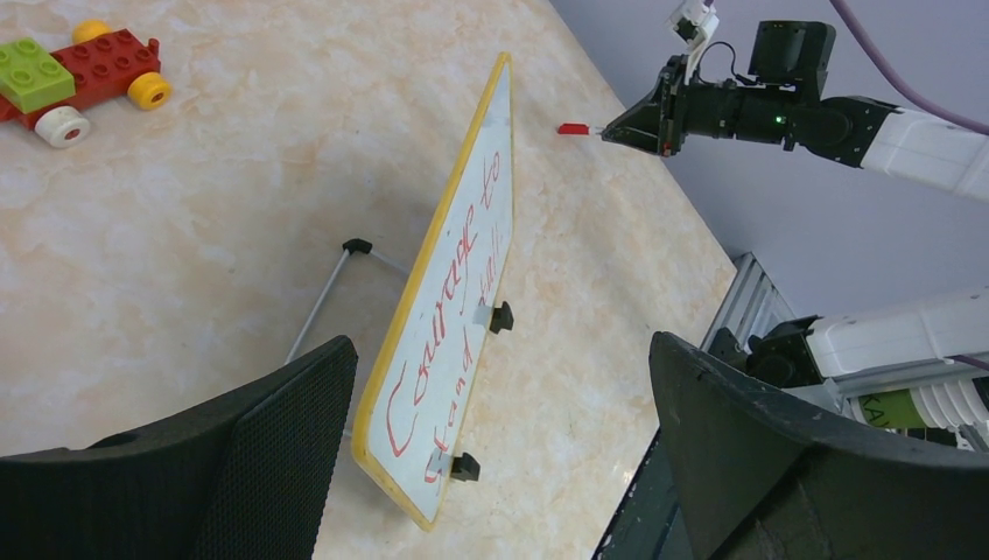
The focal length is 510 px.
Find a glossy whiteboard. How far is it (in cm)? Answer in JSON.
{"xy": [420, 384], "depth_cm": 27.7}
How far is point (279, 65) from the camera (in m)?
0.46
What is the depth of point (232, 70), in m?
0.43
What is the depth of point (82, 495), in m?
0.05
